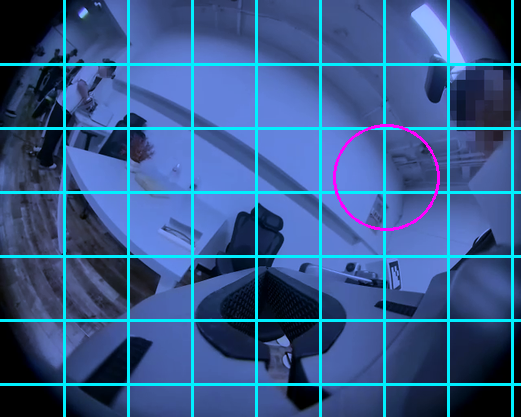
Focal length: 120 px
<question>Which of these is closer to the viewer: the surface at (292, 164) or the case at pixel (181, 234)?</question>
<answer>the case at pixel (181, 234)</answer>
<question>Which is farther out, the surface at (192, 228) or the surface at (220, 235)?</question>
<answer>the surface at (220, 235)</answer>
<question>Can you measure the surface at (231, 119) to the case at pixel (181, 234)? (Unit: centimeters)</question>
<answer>114.9cm</answer>
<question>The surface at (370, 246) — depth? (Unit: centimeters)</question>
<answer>154.4cm</answer>
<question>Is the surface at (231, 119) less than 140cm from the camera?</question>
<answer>yes</answer>
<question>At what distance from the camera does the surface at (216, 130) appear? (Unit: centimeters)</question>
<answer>114.9cm</answer>
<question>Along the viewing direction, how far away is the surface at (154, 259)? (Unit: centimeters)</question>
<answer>27.9cm</answer>
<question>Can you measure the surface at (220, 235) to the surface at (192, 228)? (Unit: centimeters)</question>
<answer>83.4cm</answer>
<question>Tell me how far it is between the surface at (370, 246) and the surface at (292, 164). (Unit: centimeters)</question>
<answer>179.5cm</answer>
